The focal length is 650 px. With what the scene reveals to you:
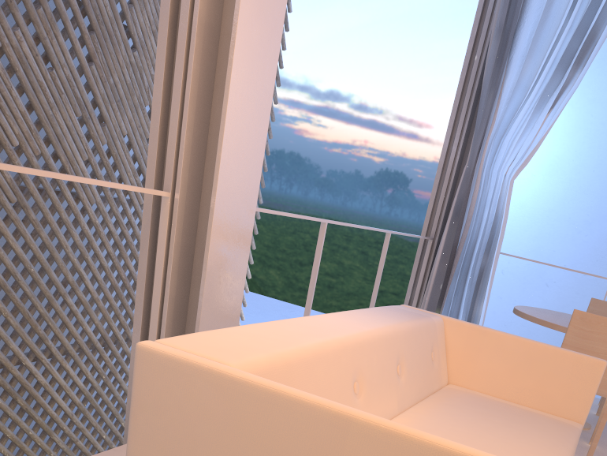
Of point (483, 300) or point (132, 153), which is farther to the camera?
point (132, 153)

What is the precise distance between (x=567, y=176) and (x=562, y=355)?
779 centimetres

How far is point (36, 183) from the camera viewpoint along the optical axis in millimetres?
3258

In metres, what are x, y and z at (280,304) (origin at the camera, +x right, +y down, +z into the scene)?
(-0.45, 1.37, 12.70)

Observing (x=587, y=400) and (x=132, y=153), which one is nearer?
(x=587, y=400)

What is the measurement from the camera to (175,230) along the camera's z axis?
1343 mm

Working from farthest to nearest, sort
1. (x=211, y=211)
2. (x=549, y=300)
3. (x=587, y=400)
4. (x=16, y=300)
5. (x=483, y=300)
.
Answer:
(x=549, y=300) > (x=16, y=300) > (x=483, y=300) > (x=587, y=400) > (x=211, y=211)

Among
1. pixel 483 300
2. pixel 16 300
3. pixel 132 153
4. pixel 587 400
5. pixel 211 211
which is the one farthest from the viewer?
pixel 132 153

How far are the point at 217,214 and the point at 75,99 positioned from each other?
7.48ft

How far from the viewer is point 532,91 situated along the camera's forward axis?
2.91 m

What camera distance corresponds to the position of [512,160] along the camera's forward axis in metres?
2.92

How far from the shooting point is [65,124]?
10.9ft

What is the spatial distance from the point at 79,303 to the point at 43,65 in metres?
1.08

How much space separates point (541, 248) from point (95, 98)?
21.7 ft

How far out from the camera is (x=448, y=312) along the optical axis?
300 cm

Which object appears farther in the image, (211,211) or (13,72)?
(13,72)

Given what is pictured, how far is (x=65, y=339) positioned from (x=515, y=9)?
245 centimetres

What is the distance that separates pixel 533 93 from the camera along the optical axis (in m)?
2.94

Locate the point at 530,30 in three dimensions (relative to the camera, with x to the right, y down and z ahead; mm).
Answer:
(885, -709, 2952)

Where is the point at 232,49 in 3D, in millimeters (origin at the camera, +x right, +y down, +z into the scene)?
(-117, -274, 1298)

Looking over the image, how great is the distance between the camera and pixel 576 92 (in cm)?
875

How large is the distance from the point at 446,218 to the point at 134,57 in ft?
5.79

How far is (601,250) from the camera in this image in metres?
8.43
